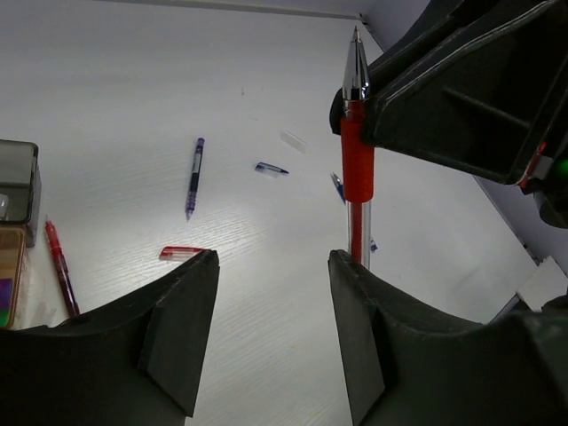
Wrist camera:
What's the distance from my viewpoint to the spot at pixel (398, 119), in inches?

~4.2 in

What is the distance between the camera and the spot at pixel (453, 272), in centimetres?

~58.2 cm

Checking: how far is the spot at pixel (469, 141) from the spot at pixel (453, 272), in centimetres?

~50.9 cm

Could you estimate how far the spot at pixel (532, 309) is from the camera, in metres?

~0.629 m

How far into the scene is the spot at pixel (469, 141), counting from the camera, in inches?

~5.3 in

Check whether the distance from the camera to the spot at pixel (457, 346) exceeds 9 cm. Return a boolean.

False

